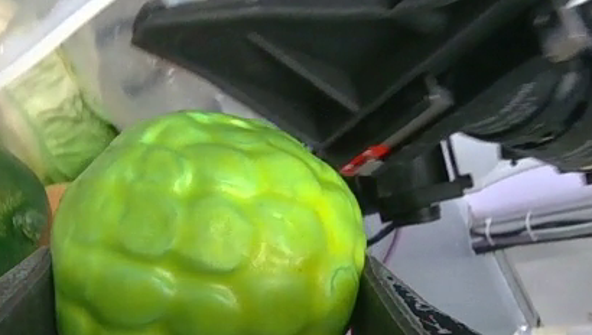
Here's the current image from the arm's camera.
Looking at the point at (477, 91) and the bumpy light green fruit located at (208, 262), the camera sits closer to the bumpy light green fruit located at (208, 262).
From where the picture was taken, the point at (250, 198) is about 11.6 centimetres away.
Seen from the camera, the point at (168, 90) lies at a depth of 24.2 centimetres.
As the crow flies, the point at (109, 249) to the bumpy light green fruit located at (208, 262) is 1.9 centimetres.
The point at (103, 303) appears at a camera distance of 11.0 centimetres.
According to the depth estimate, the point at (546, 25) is 18.7 centimetres from the camera.
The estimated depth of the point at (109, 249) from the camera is 11.2 centimetres.
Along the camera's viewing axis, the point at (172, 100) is 24.6 centimetres out.
